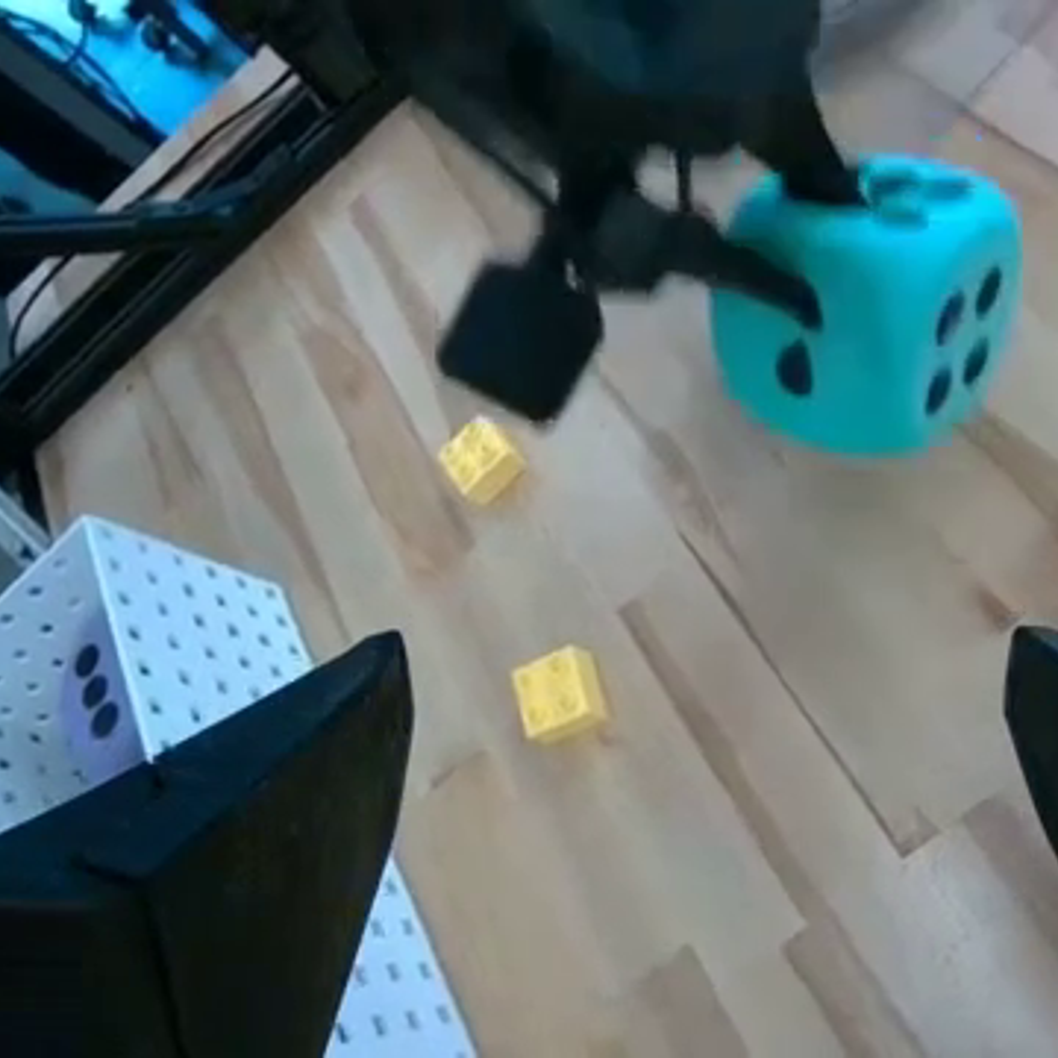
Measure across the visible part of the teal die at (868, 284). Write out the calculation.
True size ≈ 9.8 cm
Opposite edges: (830, 447), (900, 155)
Apparent size = √((900 - 830)² + (447 - 155)²) = 300 px
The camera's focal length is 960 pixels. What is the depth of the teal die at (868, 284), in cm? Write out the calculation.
Distance from the camera = focal length · true size / apparent size = 960 · 9.8 / 300 = 31.4 cm
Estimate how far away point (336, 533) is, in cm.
53.1
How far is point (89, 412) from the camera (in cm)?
68.5
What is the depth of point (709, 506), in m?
0.432
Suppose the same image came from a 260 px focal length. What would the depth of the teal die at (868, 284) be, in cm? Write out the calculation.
Distance from the camera = focal length · true size / apparent size = 260 · 9.8 / 300 = 8.5 cm
